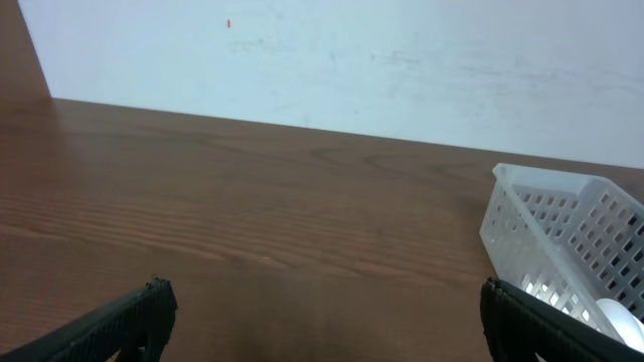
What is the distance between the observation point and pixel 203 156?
19.19 inches

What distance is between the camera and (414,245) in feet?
1.205

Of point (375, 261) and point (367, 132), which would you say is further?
point (367, 132)

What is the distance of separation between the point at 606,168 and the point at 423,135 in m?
0.357

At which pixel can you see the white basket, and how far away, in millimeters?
(564, 226), 380 millimeters

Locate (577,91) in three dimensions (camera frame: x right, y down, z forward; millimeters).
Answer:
(438, -157, 561)

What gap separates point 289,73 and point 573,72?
48.0 centimetres

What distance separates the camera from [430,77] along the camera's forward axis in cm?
55.8

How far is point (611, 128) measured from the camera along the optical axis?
1.953 feet

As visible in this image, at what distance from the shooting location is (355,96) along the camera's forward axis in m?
0.581

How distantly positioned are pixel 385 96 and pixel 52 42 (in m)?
0.585

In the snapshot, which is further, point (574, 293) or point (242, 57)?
point (242, 57)

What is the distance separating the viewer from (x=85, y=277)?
0.935 feet

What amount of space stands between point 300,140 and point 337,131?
85 millimetres

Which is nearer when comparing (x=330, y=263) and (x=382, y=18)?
(x=330, y=263)

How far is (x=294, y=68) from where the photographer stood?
56.3 cm

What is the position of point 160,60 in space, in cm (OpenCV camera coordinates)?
(-28.7, -21.1, 56.7)

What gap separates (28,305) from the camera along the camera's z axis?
0.842 ft

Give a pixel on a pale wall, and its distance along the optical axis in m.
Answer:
[351, 60], 0.550 m
